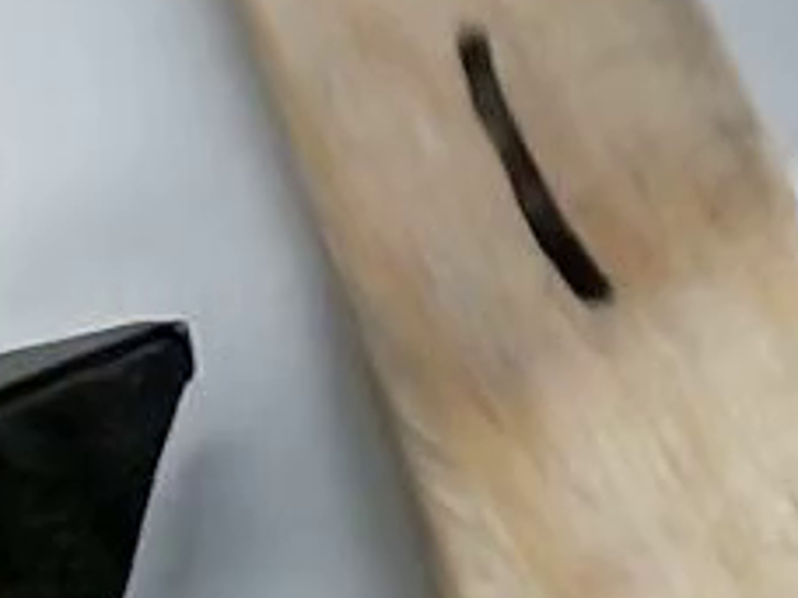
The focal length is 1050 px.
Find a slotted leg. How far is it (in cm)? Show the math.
Location: (551, 208)
Endpoints: (309, 190), (719, 48)
Apparent size = √((719 − 309)² + (190 − 48)²) = 434 px
Physical size ≈ 3.8 cm
Distance = focal length × physical size / apparent size = 1050 × 3.8 / 434 = 9.2 cm
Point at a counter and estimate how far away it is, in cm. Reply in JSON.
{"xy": [61, 33], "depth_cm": 11.7}
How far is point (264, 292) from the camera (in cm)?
10.7
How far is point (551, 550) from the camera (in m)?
0.082
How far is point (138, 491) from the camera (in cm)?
8.5
